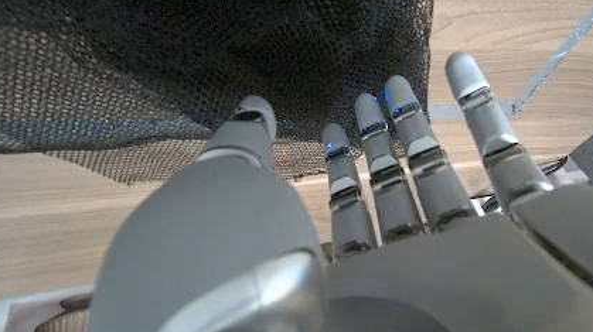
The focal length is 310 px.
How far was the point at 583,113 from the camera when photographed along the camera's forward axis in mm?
368

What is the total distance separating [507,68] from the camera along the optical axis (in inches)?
10.73

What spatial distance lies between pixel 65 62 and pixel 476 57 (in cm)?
29.3

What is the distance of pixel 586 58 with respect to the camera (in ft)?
0.93

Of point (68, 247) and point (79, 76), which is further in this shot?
point (68, 247)

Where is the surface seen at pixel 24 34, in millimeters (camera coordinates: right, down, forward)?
(-135, -61, 176)

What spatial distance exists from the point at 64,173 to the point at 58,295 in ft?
0.77

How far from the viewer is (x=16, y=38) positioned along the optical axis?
177 millimetres

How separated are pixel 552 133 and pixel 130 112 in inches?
19.44

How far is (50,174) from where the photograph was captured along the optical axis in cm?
26.8

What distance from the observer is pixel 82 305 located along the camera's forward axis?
0.42 m

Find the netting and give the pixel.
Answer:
[174, 21]

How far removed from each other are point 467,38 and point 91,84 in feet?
0.88

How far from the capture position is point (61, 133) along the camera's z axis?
0.24 m

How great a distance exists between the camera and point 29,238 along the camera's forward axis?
0.33 m

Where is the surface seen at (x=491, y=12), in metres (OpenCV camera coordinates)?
(0.150, -0.109, 0.220)

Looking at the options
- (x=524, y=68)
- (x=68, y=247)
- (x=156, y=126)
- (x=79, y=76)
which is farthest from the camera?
(x=68, y=247)

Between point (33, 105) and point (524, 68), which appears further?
point (524, 68)
